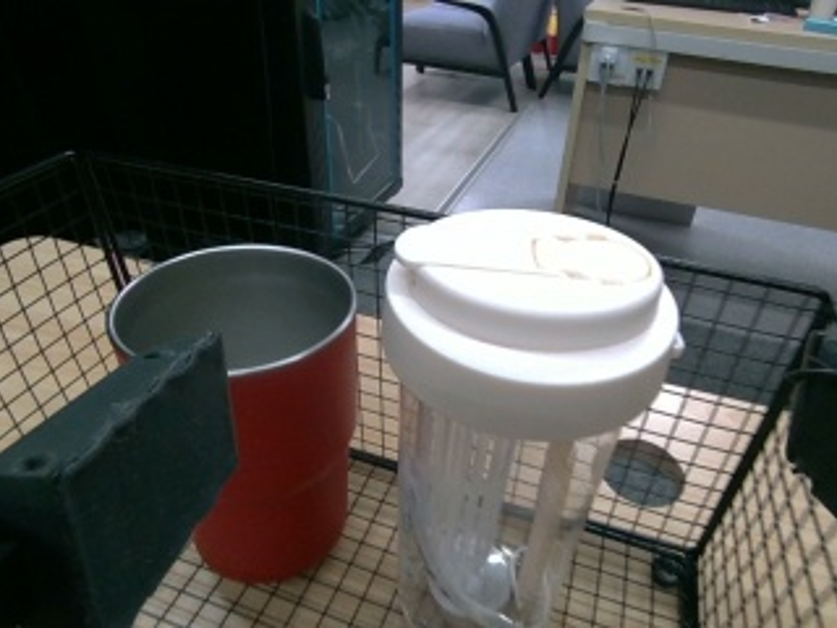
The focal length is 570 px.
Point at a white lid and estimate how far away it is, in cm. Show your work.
Location: (532, 315)
Opposite edges: (389, 314), (678, 336)
Size in pixels = √((678 − 389)² + (336 − 314)²) = 290 px
True size ≈ 7.8 cm
Depth = focal length × true size ÷ size in pixels = 570 × 7.8 ÷ 290 = 15.3 cm
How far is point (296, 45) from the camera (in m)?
1.23
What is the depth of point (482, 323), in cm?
14.3
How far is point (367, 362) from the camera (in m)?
0.40
